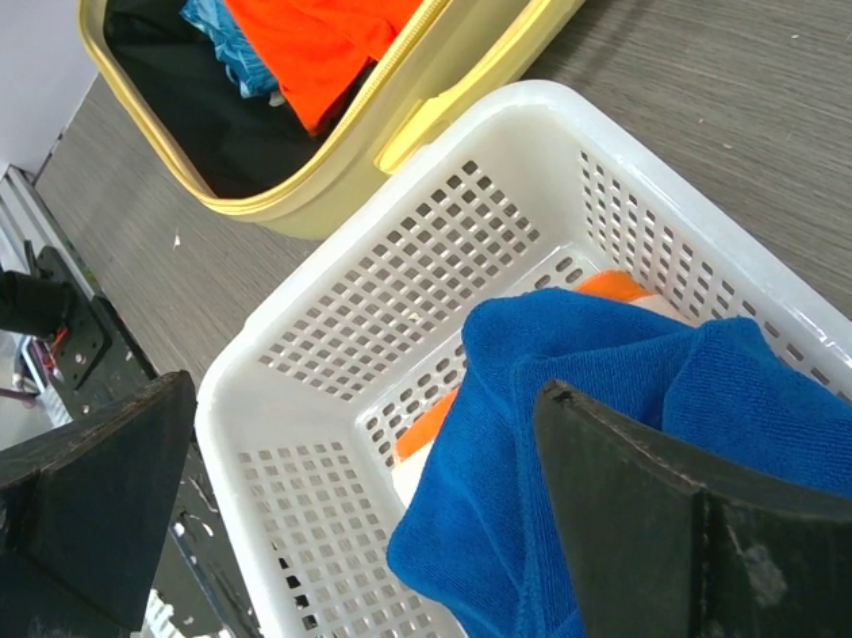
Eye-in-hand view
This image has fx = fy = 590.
Input: Answer right or left: which side of the blue towel at x=701, y=381 is the gripper on in the image?
Output: left
Input: The white perforated basket at x=533, y=202 right or left of gripper?
Output: right
Input: The blue towel at x=701, y=381 is staying where it is; to get the white perforated basket at x=533, y=202 there, must it go farther from the camera or closer to it?
Output: closer
Input: The blue towel at x=701, y=381 stays put; if you carried the cloth at x=318, y=30 there, would you move it right or left across the image?
Output: right
Input: Camera-relative depth: does the cloth at x=318, y=30 move closer or farther to get to the blue towel at x=701, y=381?
Output: closer
Input: In the wrist camera image, which vertical direction is the cloth at x=318, y=30 from the blue towel at x=701, y=381? Reply with down or up.
Output: up
